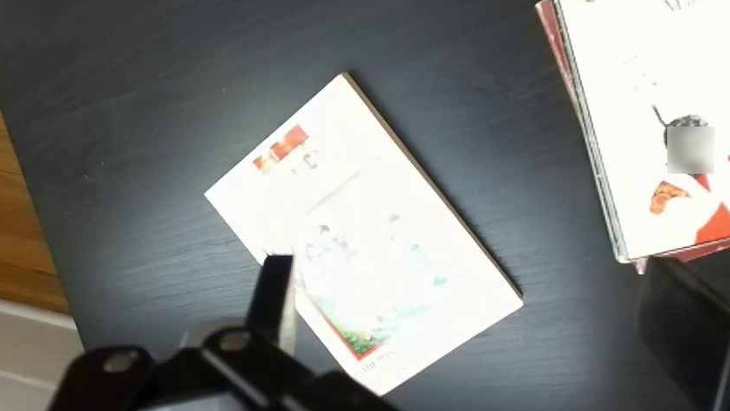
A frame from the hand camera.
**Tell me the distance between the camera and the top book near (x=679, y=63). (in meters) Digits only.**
0.368

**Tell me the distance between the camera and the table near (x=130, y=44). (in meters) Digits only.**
0.454

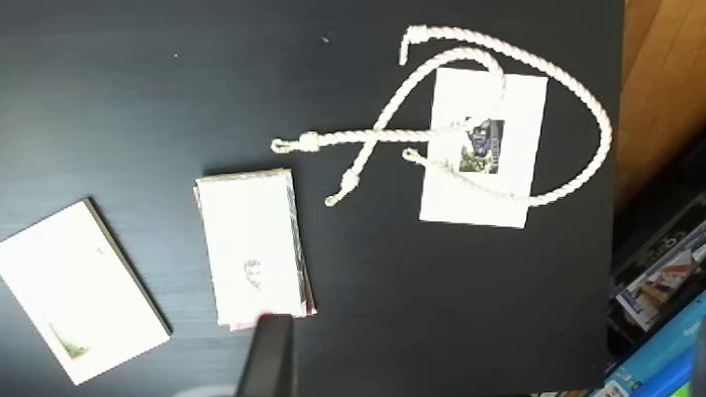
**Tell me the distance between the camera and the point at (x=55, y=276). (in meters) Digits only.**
0.880

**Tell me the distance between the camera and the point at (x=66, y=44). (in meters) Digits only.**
0.839

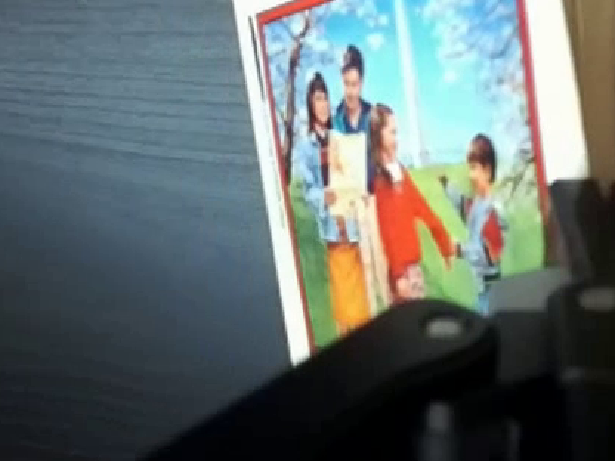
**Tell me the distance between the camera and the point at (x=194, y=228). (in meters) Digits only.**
0.316

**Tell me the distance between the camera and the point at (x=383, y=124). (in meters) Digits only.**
0.208

